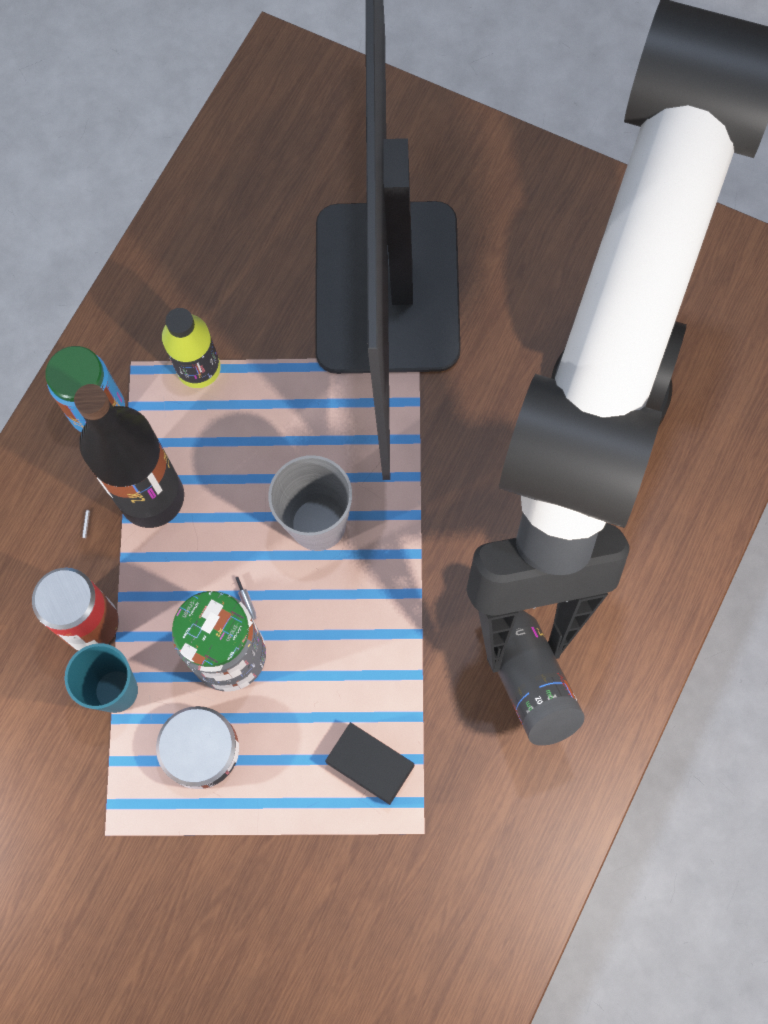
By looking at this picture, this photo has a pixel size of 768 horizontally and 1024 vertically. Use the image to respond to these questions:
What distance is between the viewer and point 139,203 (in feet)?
7.997

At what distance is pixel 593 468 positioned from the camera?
117.3 cm

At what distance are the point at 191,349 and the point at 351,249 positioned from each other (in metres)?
0.254

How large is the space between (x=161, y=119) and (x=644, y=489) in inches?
51.27

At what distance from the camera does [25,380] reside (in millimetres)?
2347

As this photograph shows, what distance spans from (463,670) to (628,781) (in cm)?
21.2

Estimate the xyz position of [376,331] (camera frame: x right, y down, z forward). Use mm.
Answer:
(-6, -150, 1174)

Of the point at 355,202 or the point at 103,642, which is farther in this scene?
the point at 355,202

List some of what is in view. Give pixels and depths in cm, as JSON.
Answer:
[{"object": "cup", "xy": [101, 679], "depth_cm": 155.2}, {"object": "bottle", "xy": [128, 460], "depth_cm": 141.7}]

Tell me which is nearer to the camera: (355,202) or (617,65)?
(355,202)

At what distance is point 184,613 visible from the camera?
1.429 metres

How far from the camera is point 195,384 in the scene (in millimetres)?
1644

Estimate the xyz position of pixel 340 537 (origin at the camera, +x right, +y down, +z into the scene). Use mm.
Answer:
(-49, 29, 1579)

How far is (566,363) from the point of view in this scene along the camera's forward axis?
47.29 inches

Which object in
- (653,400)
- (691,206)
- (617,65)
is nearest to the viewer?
(691,206)

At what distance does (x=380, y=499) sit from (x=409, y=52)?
3.961ft

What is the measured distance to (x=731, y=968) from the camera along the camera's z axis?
80.15 inches

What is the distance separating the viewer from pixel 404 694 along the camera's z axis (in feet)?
5.051
